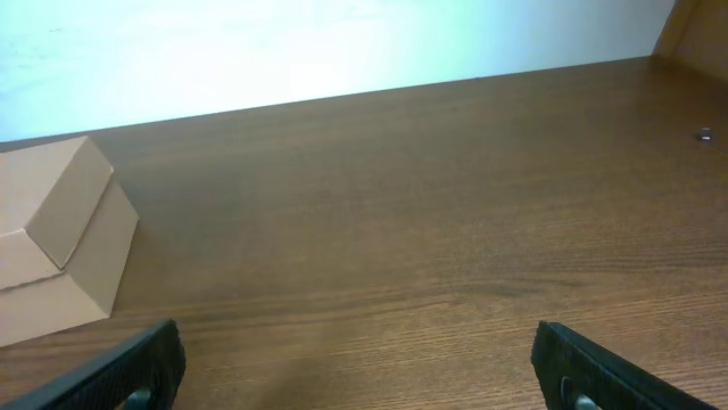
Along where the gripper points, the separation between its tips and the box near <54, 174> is 19.6 cm.
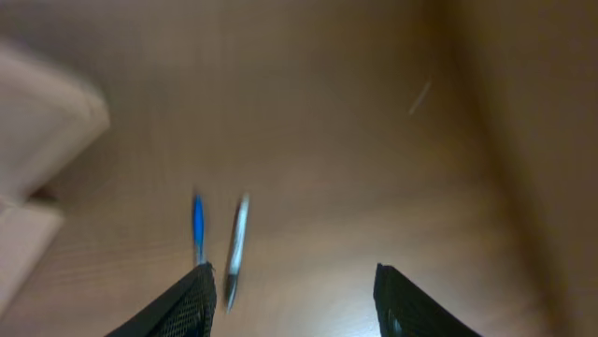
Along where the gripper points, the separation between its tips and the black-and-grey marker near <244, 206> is 28.4 cm.
